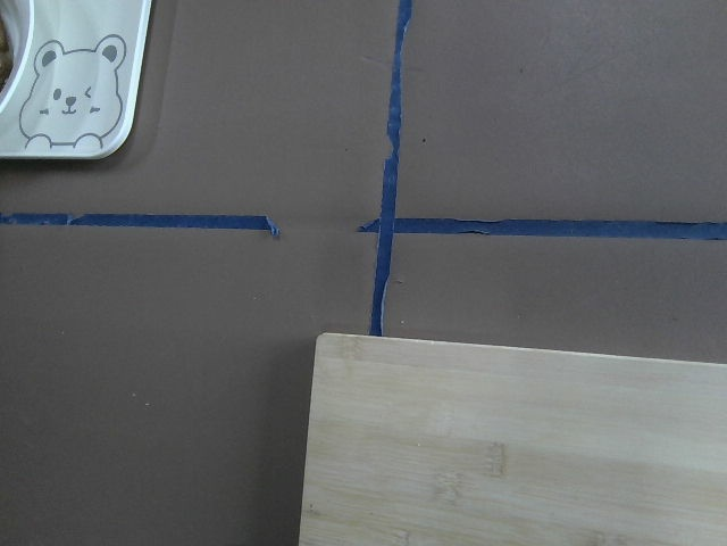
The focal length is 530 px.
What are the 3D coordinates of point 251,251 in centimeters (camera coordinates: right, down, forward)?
(-8.2, -1.4, 38.1)

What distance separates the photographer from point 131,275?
410 millimetres

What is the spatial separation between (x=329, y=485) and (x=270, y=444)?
55mm

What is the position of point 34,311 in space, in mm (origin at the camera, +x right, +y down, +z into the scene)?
(-274, 33, 435)

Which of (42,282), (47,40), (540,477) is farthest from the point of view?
(47,40)

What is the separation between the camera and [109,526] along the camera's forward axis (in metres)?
0.387

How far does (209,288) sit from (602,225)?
269 millimetres

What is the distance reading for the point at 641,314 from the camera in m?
0.300

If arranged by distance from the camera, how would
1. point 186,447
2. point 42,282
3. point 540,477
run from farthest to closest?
point 42,282
point 186,447
point 540,477

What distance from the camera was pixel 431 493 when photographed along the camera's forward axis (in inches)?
12.10

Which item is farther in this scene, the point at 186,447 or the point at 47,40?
the point at 47,40

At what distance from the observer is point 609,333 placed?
303 mm

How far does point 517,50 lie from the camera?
0.341 m

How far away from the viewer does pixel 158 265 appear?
0.404 m

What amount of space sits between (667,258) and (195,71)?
36.2 cm

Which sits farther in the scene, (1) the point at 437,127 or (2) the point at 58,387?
(2) the point at 58,387

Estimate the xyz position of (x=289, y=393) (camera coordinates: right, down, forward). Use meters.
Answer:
(-0.052, 0.083, 0.358)

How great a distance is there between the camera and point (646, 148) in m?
0.310

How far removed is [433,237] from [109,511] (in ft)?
1.020

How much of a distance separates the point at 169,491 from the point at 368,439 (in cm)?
16.1

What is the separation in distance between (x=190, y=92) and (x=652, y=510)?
41.7 centimetres

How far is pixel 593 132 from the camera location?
320 mm
